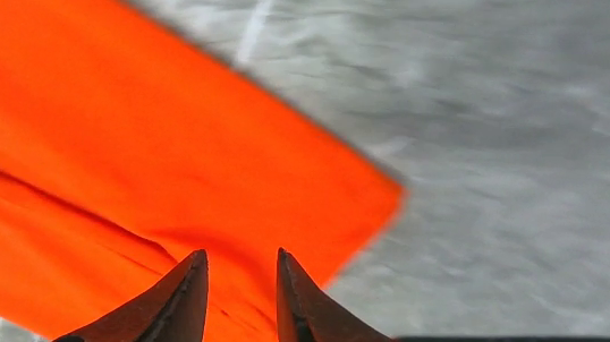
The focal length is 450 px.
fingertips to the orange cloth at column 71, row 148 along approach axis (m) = 0.084
